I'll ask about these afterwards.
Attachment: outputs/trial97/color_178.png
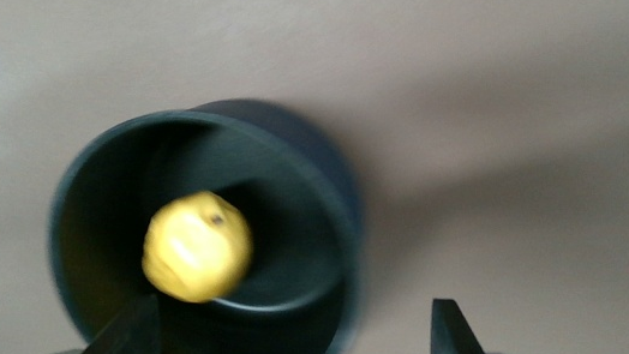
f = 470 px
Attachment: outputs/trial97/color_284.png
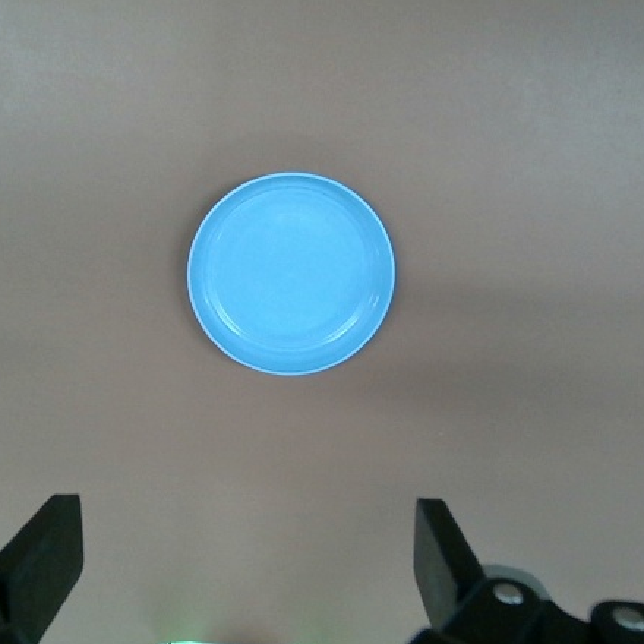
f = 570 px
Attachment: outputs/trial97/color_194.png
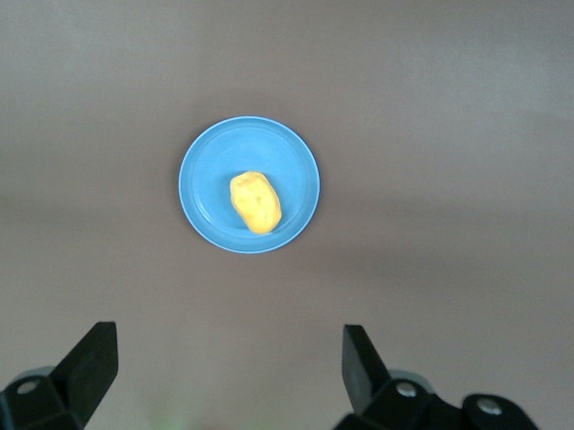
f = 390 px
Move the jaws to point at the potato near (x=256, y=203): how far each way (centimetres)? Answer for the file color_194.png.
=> 1.2 centimetres to the right, 0.5 centimetres up
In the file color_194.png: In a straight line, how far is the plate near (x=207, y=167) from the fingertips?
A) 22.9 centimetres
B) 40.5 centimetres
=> B
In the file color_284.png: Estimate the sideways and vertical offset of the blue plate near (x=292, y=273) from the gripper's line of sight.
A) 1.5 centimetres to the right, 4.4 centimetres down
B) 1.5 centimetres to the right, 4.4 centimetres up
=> B
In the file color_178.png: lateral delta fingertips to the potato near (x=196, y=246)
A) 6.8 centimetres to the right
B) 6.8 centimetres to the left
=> B
